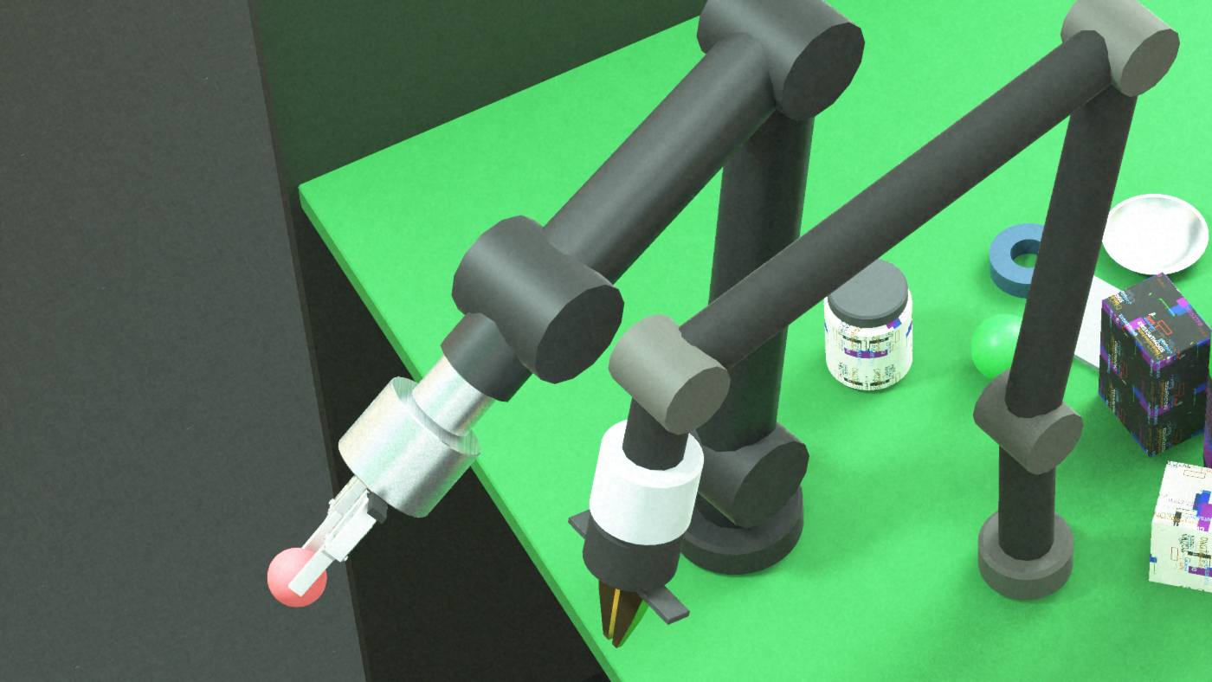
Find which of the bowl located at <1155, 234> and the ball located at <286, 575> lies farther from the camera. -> the bowl
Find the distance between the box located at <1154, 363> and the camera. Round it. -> approximately 362 centimeters
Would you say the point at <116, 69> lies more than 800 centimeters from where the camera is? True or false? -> false
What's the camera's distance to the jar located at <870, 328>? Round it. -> approximately 371 centimeters
